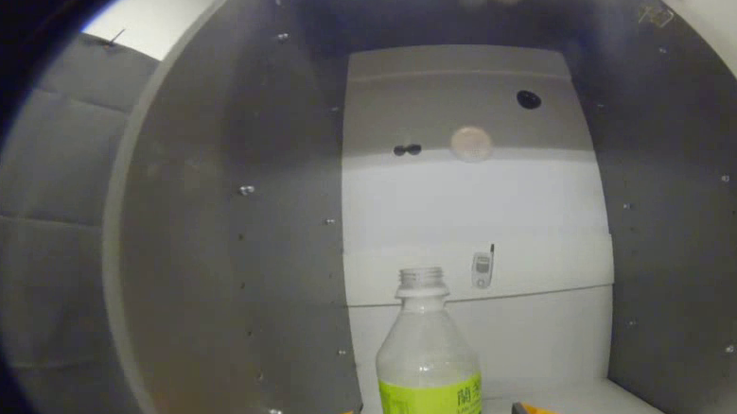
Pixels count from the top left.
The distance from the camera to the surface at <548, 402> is 10.8 in.
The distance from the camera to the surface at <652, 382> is 6.9 in.
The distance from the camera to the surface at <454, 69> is 17.5 in.
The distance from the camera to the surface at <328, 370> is 10.8 in.
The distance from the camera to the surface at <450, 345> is 5.9 in.
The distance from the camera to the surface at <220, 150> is 6.7 in.
